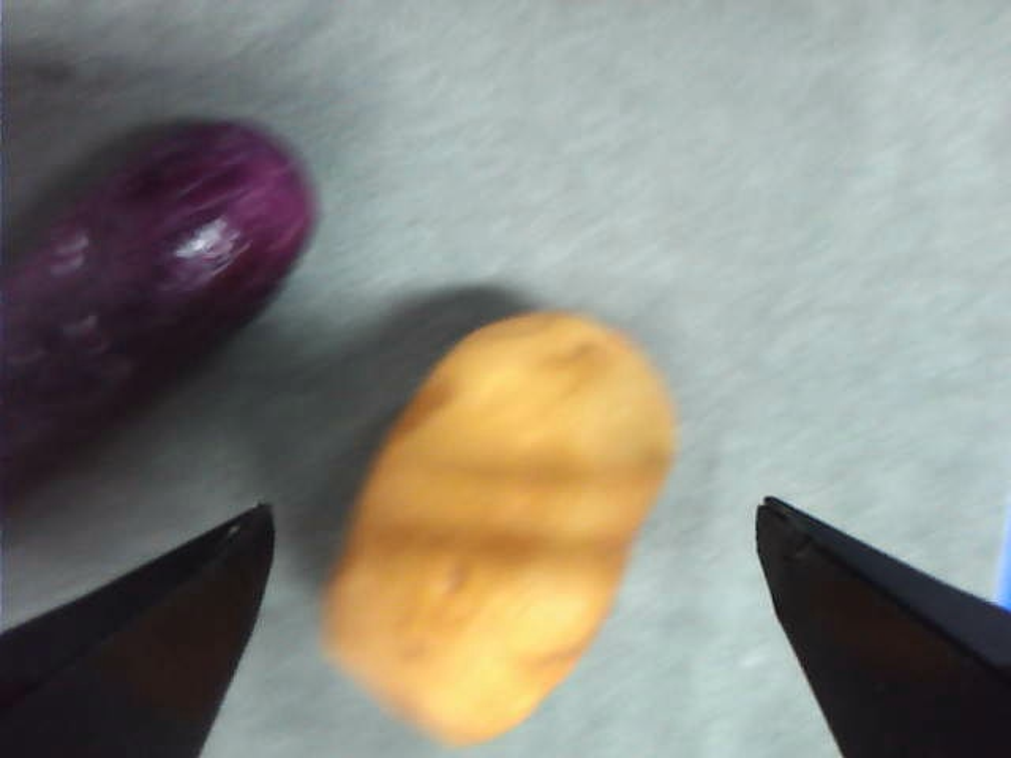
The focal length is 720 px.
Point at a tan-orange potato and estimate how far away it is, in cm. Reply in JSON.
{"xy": [503, 515], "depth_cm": 13.3}
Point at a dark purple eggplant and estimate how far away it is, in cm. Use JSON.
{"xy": [135, 285], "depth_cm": 14.6}
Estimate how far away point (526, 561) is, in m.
0.133
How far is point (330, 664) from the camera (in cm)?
19.3
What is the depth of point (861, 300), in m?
0.186
